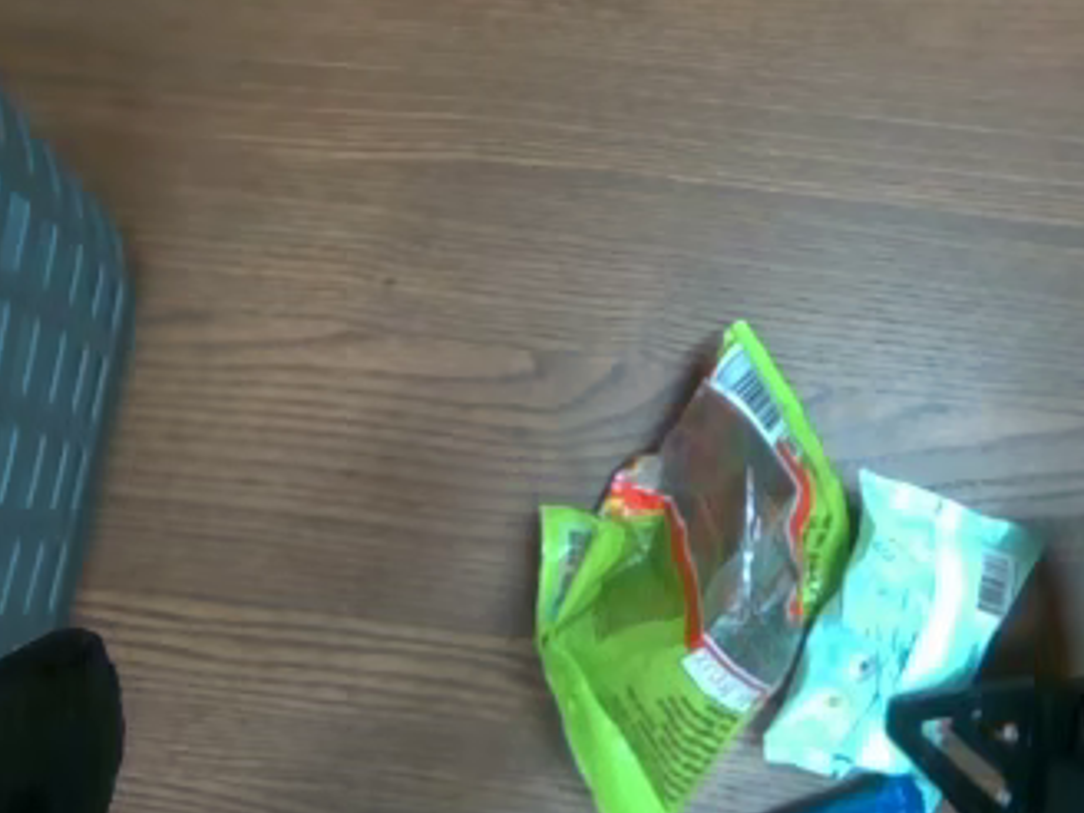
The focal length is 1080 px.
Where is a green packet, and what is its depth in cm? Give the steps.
Location: (689, 576)
Edge pixels: (559, 710), (823, 456)
Size in the image = √((823 − 559)² + (710 − 456)²) = 366 px
Real size ≈ 14.4 cm
Depth = focal length × real size / size in the image = 1080 × 14.4 / 366 = 42.5 cm
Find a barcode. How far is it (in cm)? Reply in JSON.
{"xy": [741, 388], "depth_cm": 42.8}
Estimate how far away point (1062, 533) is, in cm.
47.6
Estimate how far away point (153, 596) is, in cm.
45.1
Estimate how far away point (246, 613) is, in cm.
45.1
